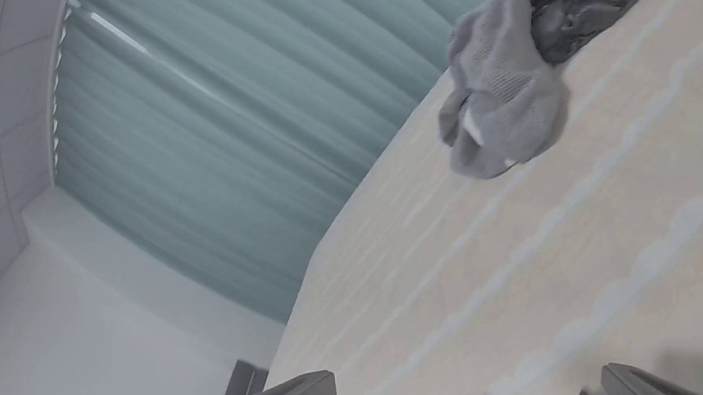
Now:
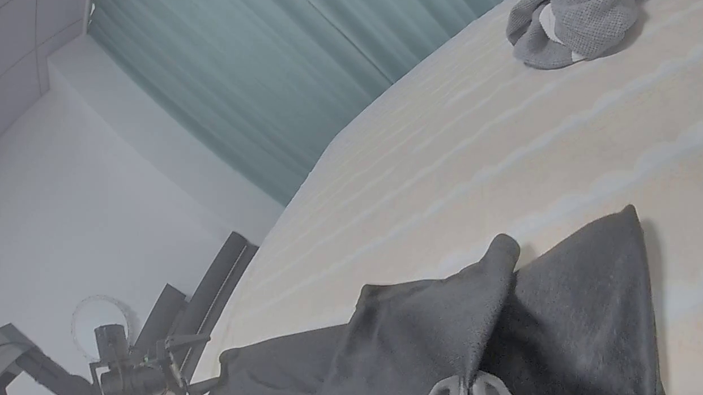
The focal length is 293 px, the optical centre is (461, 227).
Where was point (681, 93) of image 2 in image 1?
[624, 204]
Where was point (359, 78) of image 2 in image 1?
[322, 186]
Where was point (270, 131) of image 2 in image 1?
[250, 255]
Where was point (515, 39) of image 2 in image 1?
[450, 143]
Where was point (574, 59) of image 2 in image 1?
[509, 165]
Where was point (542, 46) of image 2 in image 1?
[474, 155]
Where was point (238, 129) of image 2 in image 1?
[219, 259]
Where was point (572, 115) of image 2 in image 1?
[520, 244]
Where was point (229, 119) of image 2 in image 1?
[207, 251]
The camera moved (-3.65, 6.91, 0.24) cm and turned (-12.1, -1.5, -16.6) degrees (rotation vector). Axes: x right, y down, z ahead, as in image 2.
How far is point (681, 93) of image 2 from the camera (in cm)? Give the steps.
Same point in image 1: (624, 204)
Lens distortion: too large to triangulate
Depth by eye ≈ 15.3 cm
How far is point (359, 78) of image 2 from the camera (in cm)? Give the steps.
Same point in image 1: (322, 186)
Lens distortion: too large to triangulate
Depth by eye ≈ 155.2 cm
